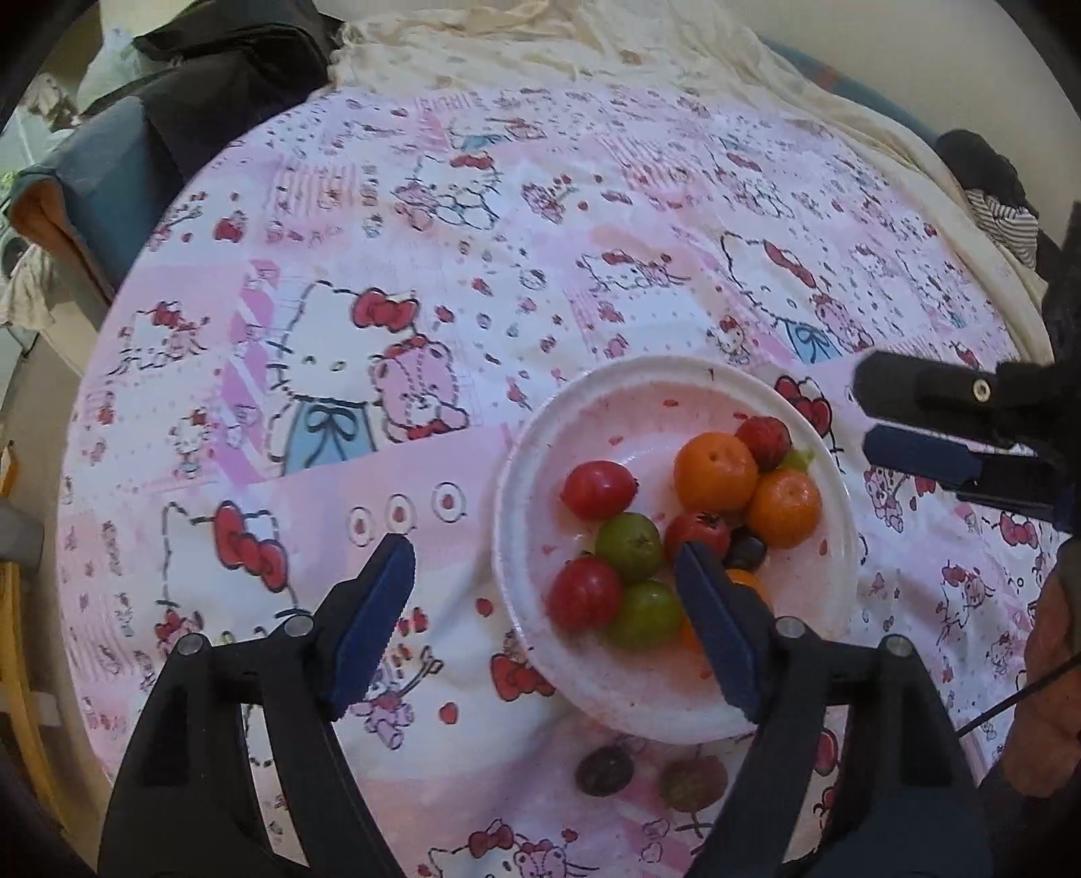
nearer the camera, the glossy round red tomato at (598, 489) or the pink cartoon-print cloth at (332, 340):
The glossy round red tomato
